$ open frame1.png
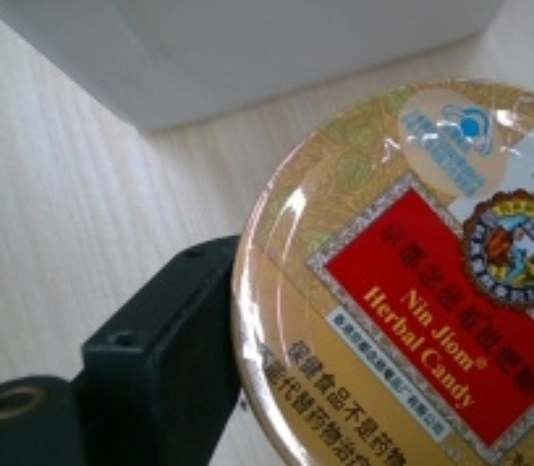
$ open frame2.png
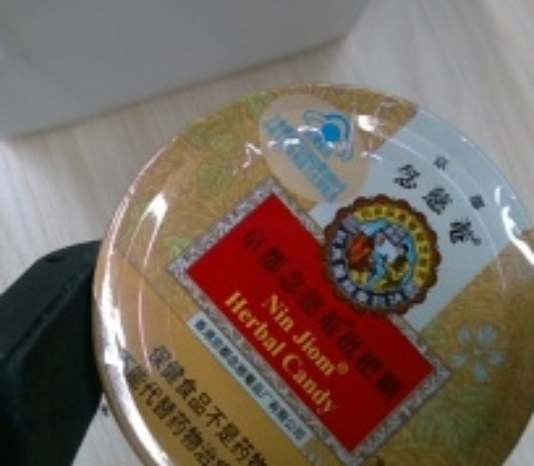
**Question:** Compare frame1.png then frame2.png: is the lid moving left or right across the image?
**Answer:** Left

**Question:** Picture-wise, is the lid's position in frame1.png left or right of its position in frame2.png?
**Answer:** Right

